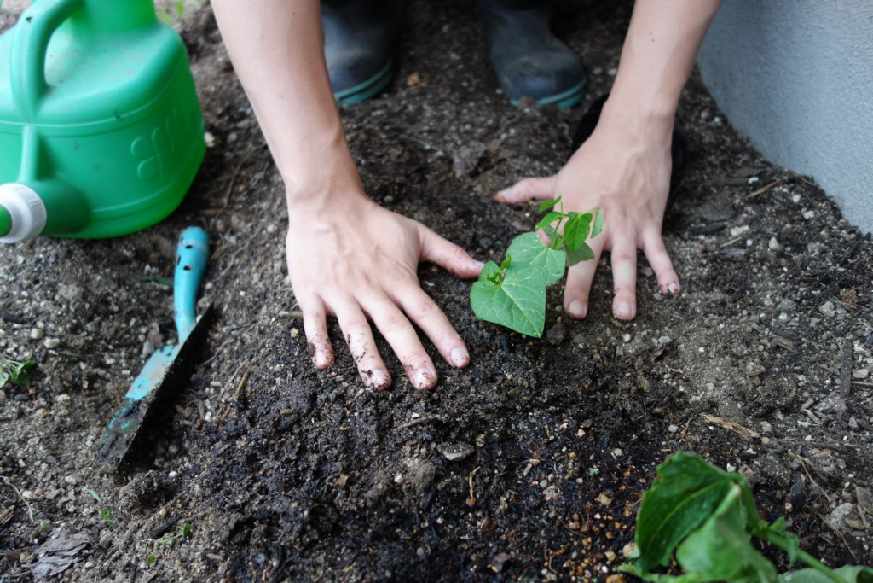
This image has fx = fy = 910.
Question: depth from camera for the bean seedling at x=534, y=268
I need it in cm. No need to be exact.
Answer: 72

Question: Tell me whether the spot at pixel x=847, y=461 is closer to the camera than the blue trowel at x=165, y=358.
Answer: Yes

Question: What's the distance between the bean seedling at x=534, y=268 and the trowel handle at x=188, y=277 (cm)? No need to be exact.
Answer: 36

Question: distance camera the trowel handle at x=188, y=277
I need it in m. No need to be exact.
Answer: 0.89

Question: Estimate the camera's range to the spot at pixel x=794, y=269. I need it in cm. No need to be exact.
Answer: 81

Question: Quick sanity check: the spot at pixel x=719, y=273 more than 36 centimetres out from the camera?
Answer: Yes

